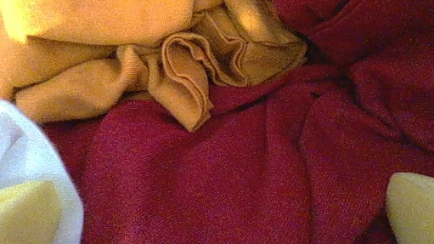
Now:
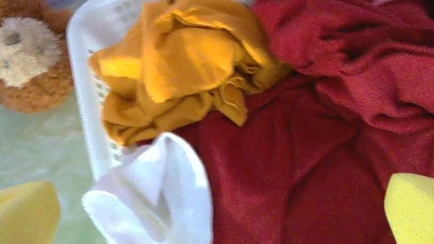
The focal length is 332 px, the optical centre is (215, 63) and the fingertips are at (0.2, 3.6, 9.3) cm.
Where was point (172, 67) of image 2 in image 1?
out of view
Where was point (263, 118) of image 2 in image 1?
[241, 126]
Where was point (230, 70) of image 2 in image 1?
[187, 16]
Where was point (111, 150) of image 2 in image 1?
out of view
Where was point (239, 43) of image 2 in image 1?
out of view
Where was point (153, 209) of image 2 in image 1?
out of view
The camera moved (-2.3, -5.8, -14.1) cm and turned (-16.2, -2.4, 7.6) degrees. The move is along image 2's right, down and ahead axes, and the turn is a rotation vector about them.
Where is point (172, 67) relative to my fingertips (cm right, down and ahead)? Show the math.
Match in image 1: out of view, so can't triangulate
Estimated depth ≈ 24.9 cm
Right of the camera = (x - centre x) * depth / focal length = (172 - 215) * 24.9 / 332 = -3.2 cm
Down from the camera = (y - centre y) * depth / focal length = (67 - 63) * 24.9 / 332 = 0.3 cm
From the fingertips = (right, down, depth) - fingertips = (-3.2, 0.3, 24.9) - (0.2, 3.6, 9.3) = (-3.4, -3.3, 15.6) cm
Would the fingertips close on that exact spot? no
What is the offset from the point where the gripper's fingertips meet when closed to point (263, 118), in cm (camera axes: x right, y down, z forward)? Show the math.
Match in image 1: (241, 126)
Lens distortion: small
Without the rotation = (241, 126) rotated by (16.2, 2.4, -7.6) degrees = (257, 27)
Shift in y = 27 - 118 = -91 px
Pixels from centre = 27 - 63 = -36 px
Depth = (focal length * move down - pixels from centre * move ahead) / shift = (332 * (-5.8) - (-36) * (-14.1)) / (-91) = (-1925.6 - 507.6) / (-91) = -2433.2 / (-91) = 26.7 cm
Right of the camera = (x - centre x) * depth / focal length = (263 - 215) * 26.7 / 332 = 3.9 cm
Down from the camera = (y - centre y) * depth / focal length = (118 - 63) * 26.7 / 332 = 4.4 cm
From the fingertips = (right, down, depth) - fingertips = (3.9, 4.4, 26.7) - (0.2, 3.6, 9.3) = (3.7, 0.8, 17.4) cm
Would the fingertips close on that exact spot? no
